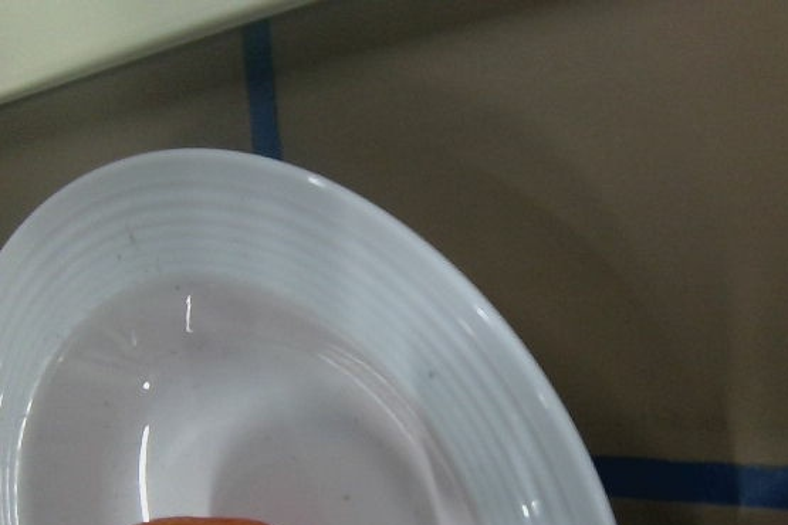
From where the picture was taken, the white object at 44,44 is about 214 millimetres away.
